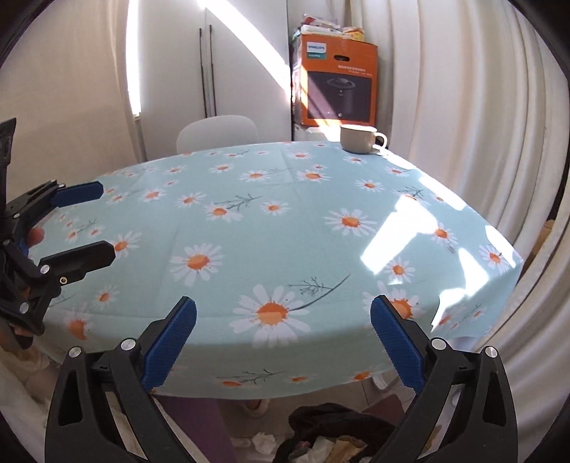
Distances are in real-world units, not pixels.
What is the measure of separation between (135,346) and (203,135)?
103.9cm

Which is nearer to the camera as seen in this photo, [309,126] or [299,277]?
[299,277]

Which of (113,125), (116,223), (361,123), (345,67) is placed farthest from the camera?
(361,123)

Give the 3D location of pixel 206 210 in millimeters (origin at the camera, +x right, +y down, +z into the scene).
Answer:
(-106, -40, 302)

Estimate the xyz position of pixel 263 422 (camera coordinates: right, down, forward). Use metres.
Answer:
(-0.060, 0.657, 0.571)

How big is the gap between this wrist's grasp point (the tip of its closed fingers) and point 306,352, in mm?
67

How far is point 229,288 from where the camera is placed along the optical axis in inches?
7.38

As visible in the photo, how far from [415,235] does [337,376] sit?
201 millimetres

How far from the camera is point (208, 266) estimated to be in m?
0.209

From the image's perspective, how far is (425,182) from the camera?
380 millimetres

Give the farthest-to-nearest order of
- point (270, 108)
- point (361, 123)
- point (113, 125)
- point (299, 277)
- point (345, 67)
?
point (270, 108), point (361, 123), point (345, 67), point (113, 125), point (299, 277)

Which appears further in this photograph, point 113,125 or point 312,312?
point 113,125

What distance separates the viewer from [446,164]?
64.1 centimetres

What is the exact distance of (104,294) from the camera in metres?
0.174

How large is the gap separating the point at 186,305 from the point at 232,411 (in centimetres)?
79.6

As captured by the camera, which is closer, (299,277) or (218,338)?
(218,338)

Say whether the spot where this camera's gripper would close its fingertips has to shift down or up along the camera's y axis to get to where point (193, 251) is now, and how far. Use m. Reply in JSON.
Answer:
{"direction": "up", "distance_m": 0.021}

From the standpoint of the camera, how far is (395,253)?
21.4cm

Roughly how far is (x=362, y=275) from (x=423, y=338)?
126 millimetres

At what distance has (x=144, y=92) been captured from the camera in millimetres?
965

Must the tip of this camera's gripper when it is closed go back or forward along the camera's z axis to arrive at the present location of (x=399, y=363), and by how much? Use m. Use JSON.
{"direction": "back", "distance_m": 0.057}

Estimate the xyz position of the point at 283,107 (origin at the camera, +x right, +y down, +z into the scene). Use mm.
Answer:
(19, -815, 1200)

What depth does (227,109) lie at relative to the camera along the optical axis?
114.3 centimetres

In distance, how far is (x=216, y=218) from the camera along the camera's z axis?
0.922 feet

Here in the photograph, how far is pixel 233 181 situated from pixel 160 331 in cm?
33.9

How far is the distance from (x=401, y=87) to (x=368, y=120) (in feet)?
0.992

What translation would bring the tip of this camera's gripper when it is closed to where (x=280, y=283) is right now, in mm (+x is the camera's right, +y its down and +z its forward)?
(0, 4, 61)
